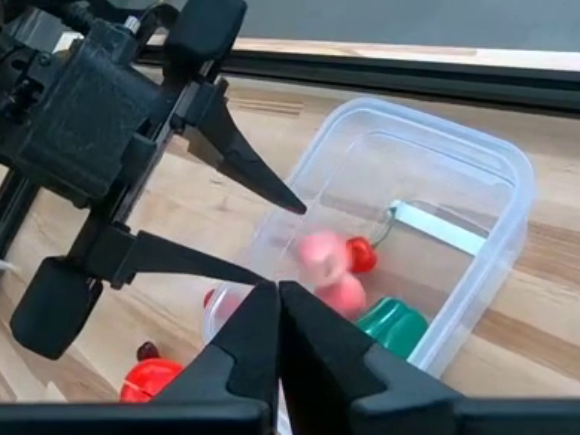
### Which is the far one, point 270,78 or point 151,167?
Point 270,78 is further away.

### Please report the distance between the lens and point 20,131. (in cm)
19.9cm or so.

### So how far away from us is point 173,194 in this picture, in cm?
It's roughly 47.5cm from the lens.

### Tell me: point 383,321 or point 451,81, which is nearer the camera?
The nearer one is point 383,321.

### Would you say point 304,297 sits under 20cm away from the camera? Return a boolean.
True

### Find the real distance, not the image one, between point 304,297 and point 451,81. (in cm)
~28.8cm

### Measure the straight-line distance from point 173,194 to point 270,78. (in cm)
Straight line: 14.7cm.

